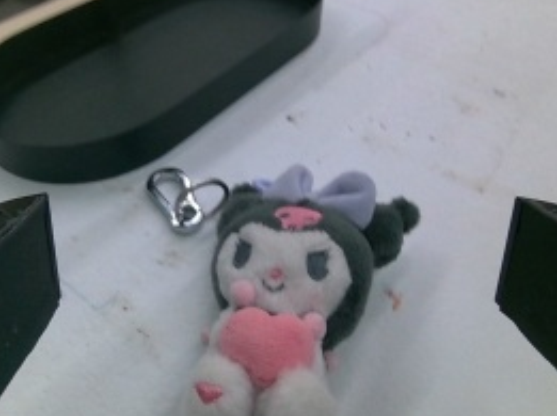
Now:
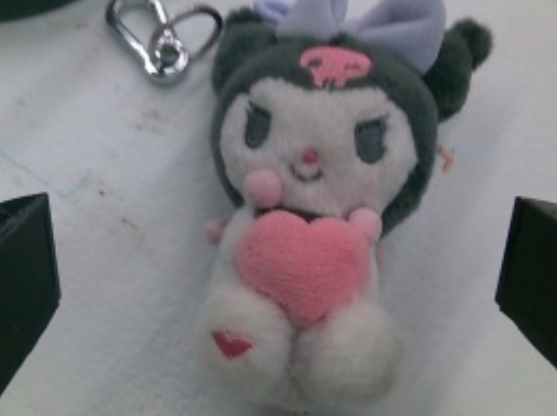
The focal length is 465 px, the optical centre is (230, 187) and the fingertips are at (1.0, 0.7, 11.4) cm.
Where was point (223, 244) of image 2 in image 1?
[211, 336]
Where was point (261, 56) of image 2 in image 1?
[250, 211]
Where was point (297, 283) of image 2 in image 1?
[257, 350]
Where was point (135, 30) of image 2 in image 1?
[166, 195]
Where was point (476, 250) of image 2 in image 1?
[419, 373]
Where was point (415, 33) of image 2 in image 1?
[354, 200]
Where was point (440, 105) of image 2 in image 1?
[377, 252]
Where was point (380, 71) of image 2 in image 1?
[327, 221]
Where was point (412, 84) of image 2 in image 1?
[350, 231]
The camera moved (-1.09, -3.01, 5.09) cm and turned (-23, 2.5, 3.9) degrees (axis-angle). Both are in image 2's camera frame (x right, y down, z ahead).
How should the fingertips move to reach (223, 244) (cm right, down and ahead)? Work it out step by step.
Same point in image 1: (211, 336)
Lens distortion: small
Without the rotation = (211, 336) rotated by (23, -2.5, -3.9) degrees = (195, 146)
Shift in y = 146 - 244 = -98 px
Pixels from centre = 146 - 187 = -41 px
Depth = (focal length · move down - pixels from centre · move ahead) / shift = (465 · (-3.01) - (-41) · 5.09) / (-98) = (-1399.65 - (-208.69)) / (-98) = -1190.96 / (-98) = 12.2 cm
Right of the camera = (x - centre x) · depth / focal length = (223 - 230) · 12.2 / 465 = -0.2 cm
Down from the camera = (y - centre y) · depth / focal length = (244 - 187) · 12.2 / 465 = 1.5 cm
From the fingertips = (right, down, depth) - fingertips = (-0.2, 1.5, 12.2) - (1.0, 0.7, 11.4) = (-1.2, 0.8, 0.8) cm
If I closed now, would that point be between the fingertips? yes
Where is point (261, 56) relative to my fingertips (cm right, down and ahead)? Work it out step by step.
Same point in image 1: (250, 211)
Lens distortion: small
Without the rotation = (250, 211) rotated by (23, -2.5, -3.9) degrees = (225, 17)
Shift in y = 17 - 56 = -39 px
Pixels from centre = 17 - 187 = -170 px
Depth = (focal length · move down - pixels from centre · move ahead) / shift = (465 · (-3.01) - (-170) · 5.09) / (-39) = (-1399.65 - (-865.3)) / (-39) = -534.35 / (-39) = 13.7 cm
Right of the camera = (x - centre x) · depth / focal length = (261 - 230) · 13.7 / 465 = 0.9 cm
Down from the camera = (y - centre y) · depth / focal length = (56 - 187) · 13.7 / 465 = -3.9 cm
From the fingertips = (right, down, depth) - fingertips = (0.9, -3.9, 13.7) - (1.0, 0.7, 11.4) = (-0.1, -4.6, 2.3) cm
If I closed now, would that point be between the fingertips? no
